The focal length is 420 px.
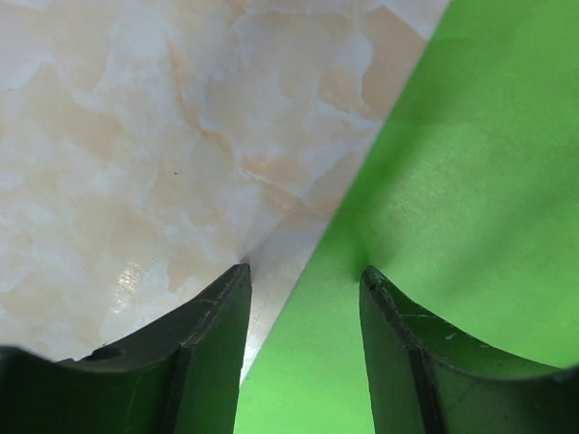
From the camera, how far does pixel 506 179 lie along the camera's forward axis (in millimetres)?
134

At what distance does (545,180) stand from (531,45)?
43mm

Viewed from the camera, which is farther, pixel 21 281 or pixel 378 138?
pixel 21 281

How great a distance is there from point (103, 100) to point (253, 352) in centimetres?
10.7

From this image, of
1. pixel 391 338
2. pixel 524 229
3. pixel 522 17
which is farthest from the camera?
pixel 524 229

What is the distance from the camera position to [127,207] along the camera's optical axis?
0.140 meters

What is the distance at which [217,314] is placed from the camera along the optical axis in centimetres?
9.7

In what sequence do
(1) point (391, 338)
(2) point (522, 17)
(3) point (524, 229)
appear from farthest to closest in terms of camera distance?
(3) point (524, 229), (2) point (522, 17), (1) point (391, 338)

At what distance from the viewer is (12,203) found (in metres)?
0.140

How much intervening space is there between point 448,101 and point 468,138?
14mm

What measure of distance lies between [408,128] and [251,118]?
0.157 feet

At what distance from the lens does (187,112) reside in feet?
0.414

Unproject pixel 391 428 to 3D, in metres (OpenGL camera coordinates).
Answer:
(0.021, -0.044, -0.086)

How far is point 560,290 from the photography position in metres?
0.153

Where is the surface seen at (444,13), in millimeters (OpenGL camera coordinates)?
(42, 56, -113)

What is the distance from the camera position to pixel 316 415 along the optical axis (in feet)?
0.601

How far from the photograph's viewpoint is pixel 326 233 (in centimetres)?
14.4

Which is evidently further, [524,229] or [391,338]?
[524,229]

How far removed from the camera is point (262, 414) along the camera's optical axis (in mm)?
184

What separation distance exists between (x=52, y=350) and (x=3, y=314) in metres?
0.023

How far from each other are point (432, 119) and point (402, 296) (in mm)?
55

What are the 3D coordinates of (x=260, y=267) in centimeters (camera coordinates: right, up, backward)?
(-1.0, -1.8, -15.0)

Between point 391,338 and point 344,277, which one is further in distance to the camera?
point 344,277
